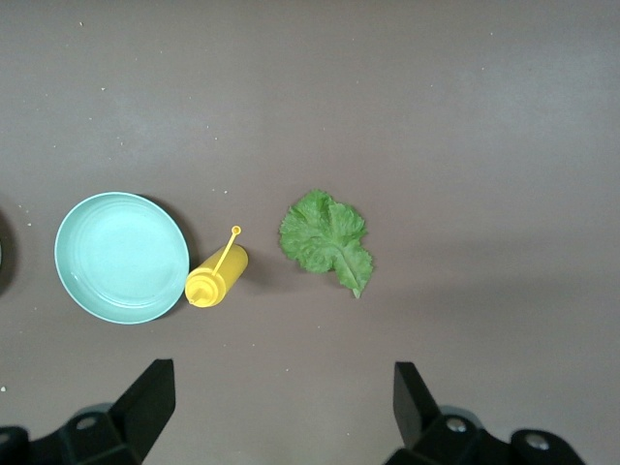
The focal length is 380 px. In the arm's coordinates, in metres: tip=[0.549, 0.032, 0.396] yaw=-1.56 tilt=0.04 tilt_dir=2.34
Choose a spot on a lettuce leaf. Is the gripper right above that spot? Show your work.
Lettuce leaf: at (322, 230)
Where the gripper would land: (310, 237)
Offset right in the image ≈ 0.017 m
Offset up in the image ≈ 0.011 m
Image right, in the arm's axes = (cos(yaw), sin(yaw)) = (cos(-1.56), sin(-1.56)) = (0.011, -1.000)
Image up, in the arm's axes = (-sin(yaw), cos(yaw)) = (1.000, 0.011)
Move = offset right · image right + offset up · image up = 0.017 · (0.011, -1.000) + 0.011 · (1.000, 0.011) = (0.011, -0.017) m
New position = tip + move = (0.549, 0.032) + (0.011, -0.017) = (0.560, 0.015) m
Distance to move = √(0.011² + (-0.017)²) = 0.02025 m
Lined up (within 0.02 m)? 0.02025 ≥ 0.02, so no
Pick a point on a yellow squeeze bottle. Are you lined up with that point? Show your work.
Yellow squeeze bottle: at (211, 280)
Where the gripper would land: (310, 237)
Offset right in the image ≈ -0.105 m
Offset up in the image ≈ -0.026 m
Image right, in the arm's axes = (cos(yaw), sin(yaw)) = (cos(-1.56), sin(-1.56)) = (0.011, -1.000)
Image up, in the arm's axes = (-sin(yaw), cos(yaw)) = (1.000, 0.011)
Move = offset right · image right + offset up · image up = -0.105 · (0.011, -1.000) + (-0.026) · (1.000, 0.011) = (-0.027, 0.105) m
New position = tip + move = (0.549, 0.032) + (-0.027, 0.105) = (0.522, 0.137) m
Distance to move = √((-0.027)² + 0.105²) = 0.108 m
Lined up (within 0.02 m)? 0.108 ≥ 0.02, so no
